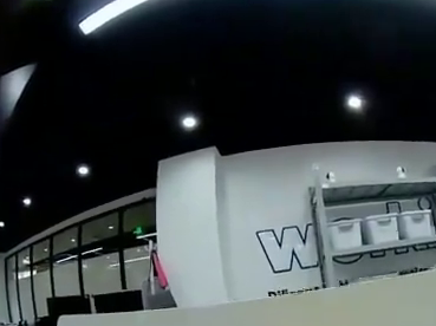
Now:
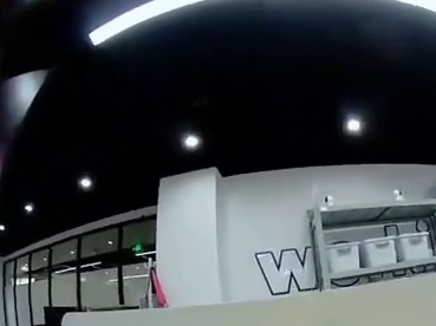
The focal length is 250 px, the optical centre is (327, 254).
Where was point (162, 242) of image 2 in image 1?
[162, 225]
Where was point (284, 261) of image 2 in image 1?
[285, 239]
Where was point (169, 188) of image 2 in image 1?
[168, 170]
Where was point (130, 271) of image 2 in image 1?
[131, 254]
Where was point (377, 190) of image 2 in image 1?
[379, 167]
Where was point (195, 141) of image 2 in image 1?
[193, 121]
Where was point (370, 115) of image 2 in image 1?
[371, 93]
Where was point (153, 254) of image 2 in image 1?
[153, 236]
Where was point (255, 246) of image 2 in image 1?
[256, 224]
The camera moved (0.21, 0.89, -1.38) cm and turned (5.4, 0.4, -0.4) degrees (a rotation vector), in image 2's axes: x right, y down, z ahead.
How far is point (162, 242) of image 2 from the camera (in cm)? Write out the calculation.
In image 1: (162, 225)
Lens distortion: too large to triangulate
Estimated depth ≈ 216.3 cm
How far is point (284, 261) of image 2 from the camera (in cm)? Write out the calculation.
In image 1: (285, 239)
Lens distortion: small
Corrected for the turn = (285, 239) rotated by (-5.4, -0.4, 0.4) degrees = (283, 262)
Disparity in x = 283 - 284 = -1 px, too small to triangulate
Estimated depth ≈ 258.3 cm
